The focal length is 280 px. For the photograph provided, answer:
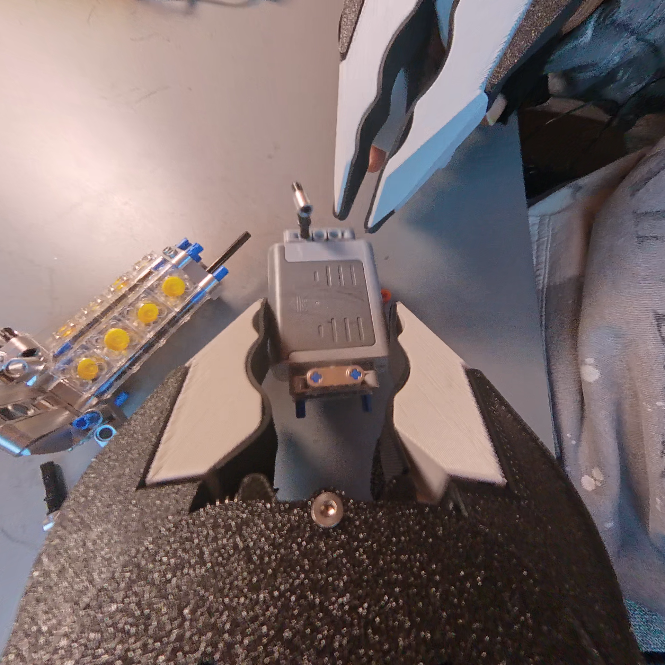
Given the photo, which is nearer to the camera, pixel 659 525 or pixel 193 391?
pixel 193 391

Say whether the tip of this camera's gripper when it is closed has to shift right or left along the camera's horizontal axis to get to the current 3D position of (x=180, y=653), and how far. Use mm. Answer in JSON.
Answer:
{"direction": "left", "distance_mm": 20}

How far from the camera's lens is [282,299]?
130mm

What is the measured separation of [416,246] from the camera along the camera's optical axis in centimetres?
19.2

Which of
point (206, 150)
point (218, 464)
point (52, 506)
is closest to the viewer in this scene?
point (218, 464)

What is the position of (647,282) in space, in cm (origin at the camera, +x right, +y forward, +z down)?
(16.7, 14.8, -2.7)

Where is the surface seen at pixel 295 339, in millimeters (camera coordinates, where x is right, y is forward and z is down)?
(-16, 124, 3)

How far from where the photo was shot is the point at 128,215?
0.18 meters

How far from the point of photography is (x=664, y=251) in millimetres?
147

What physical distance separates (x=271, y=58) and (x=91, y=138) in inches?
5.97

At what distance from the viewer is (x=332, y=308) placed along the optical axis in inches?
5.14

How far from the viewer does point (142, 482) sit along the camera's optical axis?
0.06m

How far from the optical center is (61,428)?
0.10m

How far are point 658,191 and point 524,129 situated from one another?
8.84 inches

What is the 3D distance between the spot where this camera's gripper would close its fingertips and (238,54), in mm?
238

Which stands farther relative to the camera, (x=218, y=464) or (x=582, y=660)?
(x=218, y=464)

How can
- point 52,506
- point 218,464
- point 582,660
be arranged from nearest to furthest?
point 582,660
point 218,464
point 52,506

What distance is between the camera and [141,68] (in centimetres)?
21.6

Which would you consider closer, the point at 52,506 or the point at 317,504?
the point at 317,504

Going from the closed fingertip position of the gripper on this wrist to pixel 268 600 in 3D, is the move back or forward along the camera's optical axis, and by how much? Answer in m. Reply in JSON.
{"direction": "back", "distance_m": 0.111}

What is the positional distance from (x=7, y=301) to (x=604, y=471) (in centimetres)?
35.4

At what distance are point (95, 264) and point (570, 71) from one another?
33.6cm

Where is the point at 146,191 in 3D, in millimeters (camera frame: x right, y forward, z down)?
(-125, 188, -95)

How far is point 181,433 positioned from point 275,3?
0.36 m

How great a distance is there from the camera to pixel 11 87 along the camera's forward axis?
0.20 m

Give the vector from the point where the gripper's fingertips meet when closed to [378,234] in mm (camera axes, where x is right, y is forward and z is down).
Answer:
(32, 40, -53)

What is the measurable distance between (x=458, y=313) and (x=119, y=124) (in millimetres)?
273
